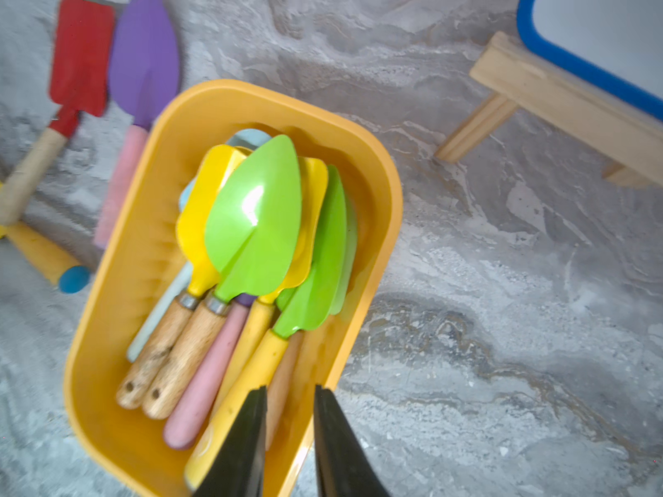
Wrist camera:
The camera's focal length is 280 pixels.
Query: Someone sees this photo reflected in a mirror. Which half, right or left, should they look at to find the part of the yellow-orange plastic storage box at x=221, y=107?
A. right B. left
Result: A
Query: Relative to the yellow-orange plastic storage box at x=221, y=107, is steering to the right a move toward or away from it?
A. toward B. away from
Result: B
